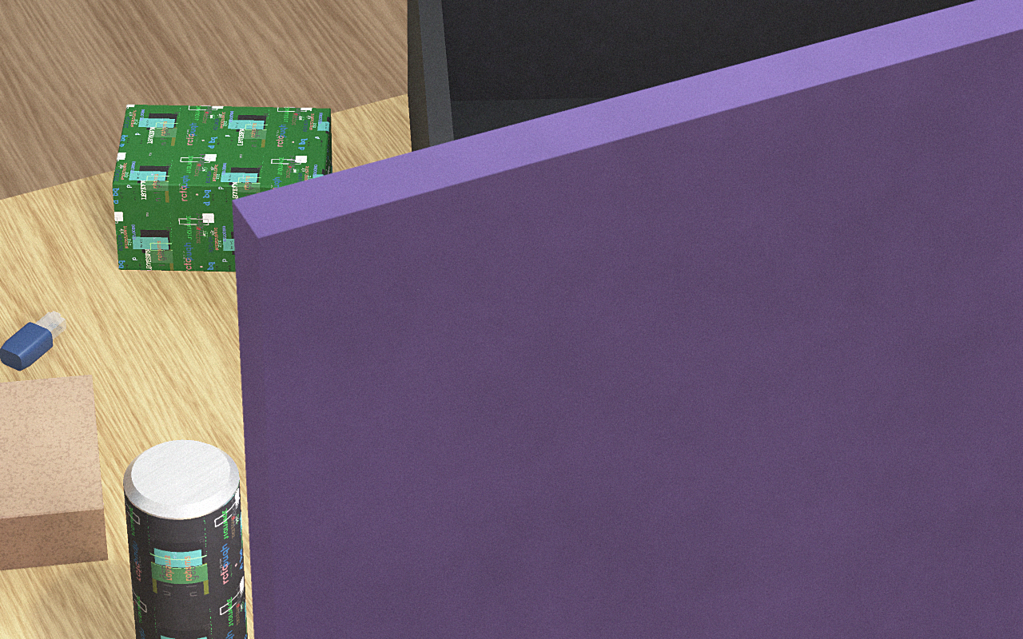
camera depth of the box at (203, 175) ... 5.6 feet.
front-most of the point at (177, 95), the point at (658, 5) ... The point at (658, 5).
the plug at (32, 341) / the box at (203, 175) distance ... 0.4 feet.
the point at (386, 422)-to-point at (195, 245) depth gap ... 2.6 feet.
